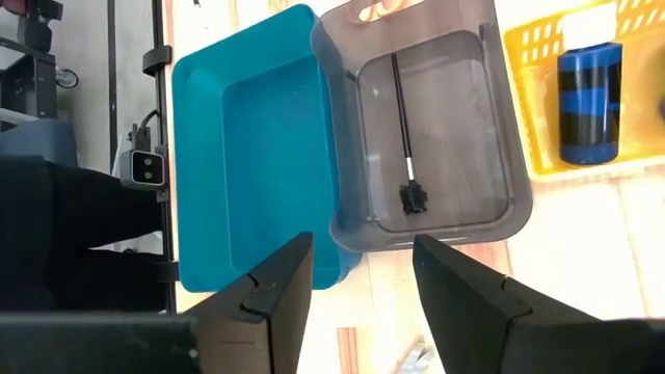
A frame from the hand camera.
> Is it the case that the blue bottle located at [589, 101] is closer to the camera than the surface at [416, 286]? Write 1 for yes and 0 for no.
1
> The surface at [407, 37] and the blue tray located at [203, 156]: which one is nearer to the camera?
the surface at [407, 37]
> please estimate depth for the surface at [191, 169]
about 39 cm
> I'd like the distance from the camera to the surface at [449, 71].
about 31 cm
> Tell me the distance between the camera and the surface at [461, 134].
about 30 cm
> Can you measure the blue tray located at [203, 156] to the blue bottle located at [589, 101]?
about 37 cm
> Is the separation between the surface at [503, 152] and the camera under 13 cm? Write 1 for yes and 0 for no.
0
> what is distance of the surface at [441, 183] to the camera
about 30 cm
